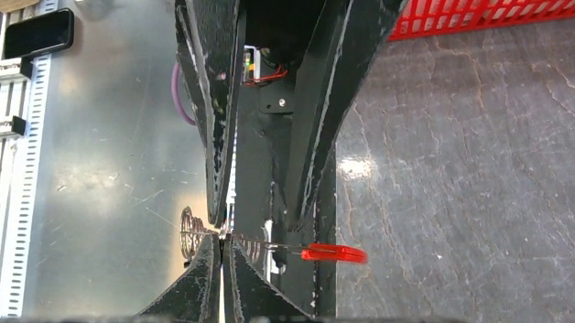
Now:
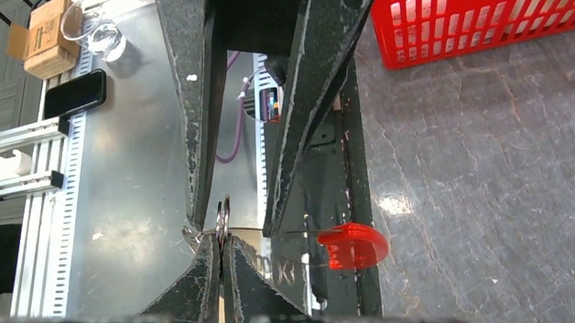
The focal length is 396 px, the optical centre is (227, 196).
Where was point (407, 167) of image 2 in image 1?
[374, 143]
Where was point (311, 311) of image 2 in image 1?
[270, 275]
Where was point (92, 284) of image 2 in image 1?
[55, 236]
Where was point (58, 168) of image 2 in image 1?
[19, 114]
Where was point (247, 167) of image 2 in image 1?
hidden
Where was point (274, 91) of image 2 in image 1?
[250, 52]
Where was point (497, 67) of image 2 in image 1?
[470, 51]
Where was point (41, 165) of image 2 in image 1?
[1, 108]
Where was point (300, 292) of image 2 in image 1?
[262, 259]
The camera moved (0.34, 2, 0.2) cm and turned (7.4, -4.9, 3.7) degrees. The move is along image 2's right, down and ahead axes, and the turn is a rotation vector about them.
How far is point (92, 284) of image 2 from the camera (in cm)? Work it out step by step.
Same point in image 1: (55, 236)
Lens distortion: small
Without the rotation = (55, 236) rotated by (-7.4, 4.9, -3.7) degrees = (95, 296)
Disparity in y = 296 − 284 = 12 px
Pixels from centre = 296 − 196 = 100 px
Depth = (focal length × move down − pixels from centre × move ahead) / disparity = (396 × 2 − 100 × 0.2) / 12 = (792 − 20) / 12 = 772 / 12 = 64.3 cm
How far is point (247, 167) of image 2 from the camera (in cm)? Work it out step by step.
Same point in image 1: hidden, so can't triangulate
Depth ≈ 59.9 cm
